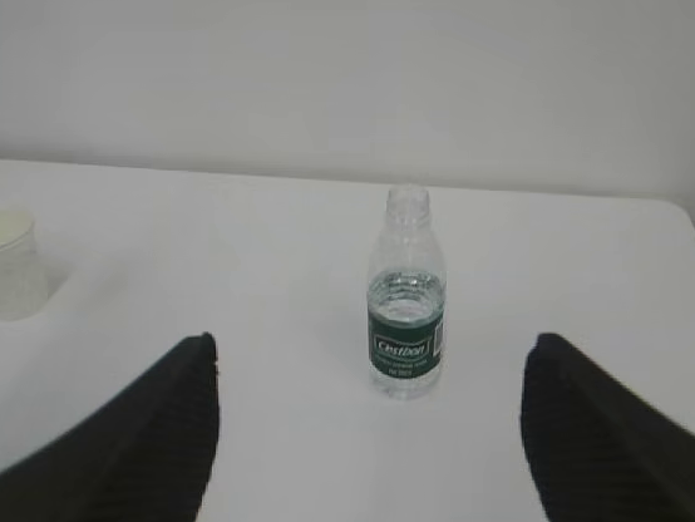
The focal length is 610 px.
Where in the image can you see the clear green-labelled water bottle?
[405,295]

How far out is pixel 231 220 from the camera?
2.357 feet

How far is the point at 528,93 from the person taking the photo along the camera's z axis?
2.183ft

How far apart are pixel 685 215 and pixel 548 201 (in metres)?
0.15

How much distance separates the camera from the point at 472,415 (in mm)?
488

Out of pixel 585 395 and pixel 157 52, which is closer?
pixel 585 395

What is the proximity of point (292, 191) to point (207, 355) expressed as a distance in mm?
661

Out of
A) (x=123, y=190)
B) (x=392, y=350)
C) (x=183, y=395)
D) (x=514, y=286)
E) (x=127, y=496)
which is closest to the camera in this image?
(x=127, y=496)

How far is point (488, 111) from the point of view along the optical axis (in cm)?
68.8

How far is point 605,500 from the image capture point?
0.09 m

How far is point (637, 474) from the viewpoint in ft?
0.26

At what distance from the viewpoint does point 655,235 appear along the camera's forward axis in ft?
2.17

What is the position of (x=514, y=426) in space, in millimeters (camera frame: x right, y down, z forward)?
(129, 126, 477)

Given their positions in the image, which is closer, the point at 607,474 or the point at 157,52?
the point at 607,474

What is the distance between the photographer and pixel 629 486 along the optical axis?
8.0 centimetres

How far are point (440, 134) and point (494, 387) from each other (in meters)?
0.33

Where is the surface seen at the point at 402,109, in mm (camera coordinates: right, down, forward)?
(64, -177, 709)

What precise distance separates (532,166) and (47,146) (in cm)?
64.3
